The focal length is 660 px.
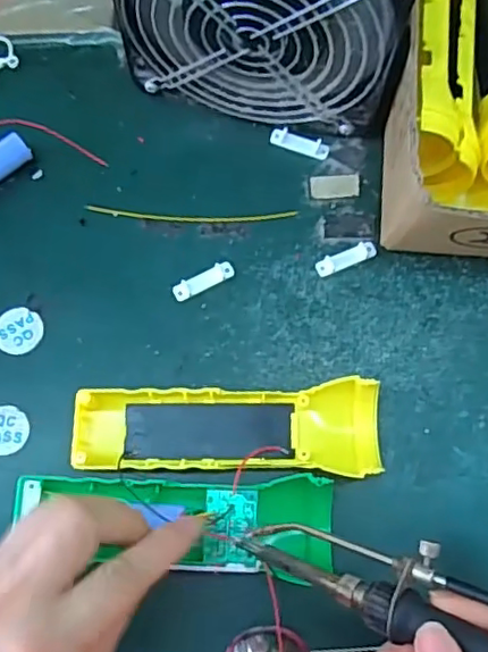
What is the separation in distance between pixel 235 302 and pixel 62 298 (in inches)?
4.03

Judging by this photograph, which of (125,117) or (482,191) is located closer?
(482,191)

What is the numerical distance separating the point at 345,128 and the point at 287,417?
182 mm

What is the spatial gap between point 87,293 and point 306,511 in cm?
17.8

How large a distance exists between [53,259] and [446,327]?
0.237 meters

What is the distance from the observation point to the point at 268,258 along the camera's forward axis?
397 mm

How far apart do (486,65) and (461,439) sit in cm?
22.1

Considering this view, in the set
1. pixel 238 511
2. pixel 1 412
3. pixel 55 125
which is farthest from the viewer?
pixel 55 125

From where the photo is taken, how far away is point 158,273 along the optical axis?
39.3 centimetres

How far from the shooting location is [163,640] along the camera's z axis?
33.5cm

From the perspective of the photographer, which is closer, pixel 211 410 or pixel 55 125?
pixel 211 410

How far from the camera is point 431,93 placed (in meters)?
0.353

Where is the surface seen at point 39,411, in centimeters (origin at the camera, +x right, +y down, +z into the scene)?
(-11.5, 4.8, 37.0)

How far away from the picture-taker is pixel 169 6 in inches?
13.55

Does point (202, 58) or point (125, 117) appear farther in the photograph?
point (125, 117)

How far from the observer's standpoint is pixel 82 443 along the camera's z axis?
1.153ft

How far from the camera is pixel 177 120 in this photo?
0.423 meters

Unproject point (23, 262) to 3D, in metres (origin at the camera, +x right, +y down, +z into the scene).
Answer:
(-0.132, -0.037, 0.394)

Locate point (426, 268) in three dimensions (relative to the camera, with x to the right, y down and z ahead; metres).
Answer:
(0.110, -0.034, 0.397)

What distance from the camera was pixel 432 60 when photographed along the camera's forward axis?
0.357m

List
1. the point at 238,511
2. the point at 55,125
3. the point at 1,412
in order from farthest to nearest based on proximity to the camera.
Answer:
1. the point at 55,125
2. the point at 1,412
3. the point at 238,511

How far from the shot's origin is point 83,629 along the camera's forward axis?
0.238m

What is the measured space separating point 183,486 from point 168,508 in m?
0.017
